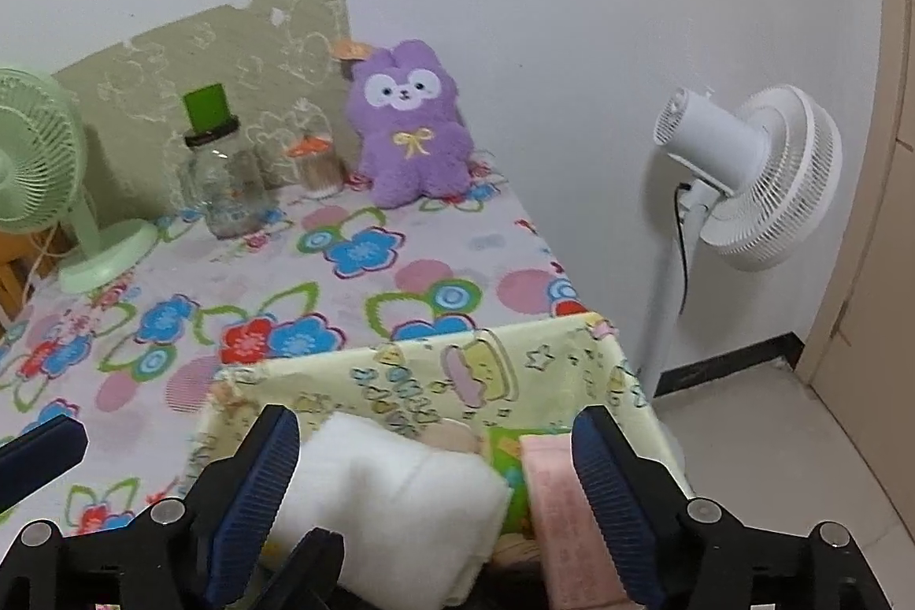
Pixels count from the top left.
<question>If the robot picked up the purple plush, would it need to carry it left or right to reach the white floor fan?</question>
<answer>Right.</answer>
<question>In the photo, is the pale yellow cartoon-print fabric box at (518, 376) further right or further left than the white floor fan?</question>
<answer>Left.</answer>
<question>Estimate the width of the purple plush: is it above 30 centimeters?</question>
<answer>No.</answer>
<question>In camera depth, does carrying the white floor fan to the pale yellow cartoon-print fabric box at (518, 376) take it farther from the lens or closer to the lens?</question>
<answer>Closer.</answer>
<question>In the image, is the purple plush up or down from the pale yellow cartoon-print fabric box at (518, 376)?</question>
<answer>Up.</answer>
<question>Down or up in the picture: which way must the pale yellow cartoon-print fabric box at (518, 376) go to end up at the white floor fan?</question>
<answer>Up.</answer>
